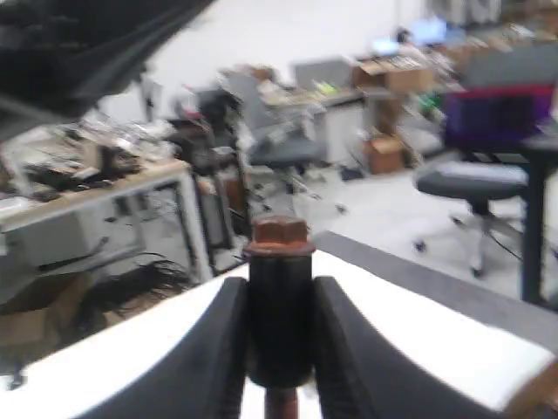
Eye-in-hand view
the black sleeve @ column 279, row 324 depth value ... 0.4 feet
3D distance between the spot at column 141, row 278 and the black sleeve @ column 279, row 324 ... 6.9 feet
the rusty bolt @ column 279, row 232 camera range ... 0.4 feet
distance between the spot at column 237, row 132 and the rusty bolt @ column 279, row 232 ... 7.2 feet
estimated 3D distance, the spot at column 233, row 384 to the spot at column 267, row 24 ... 14.9 feet
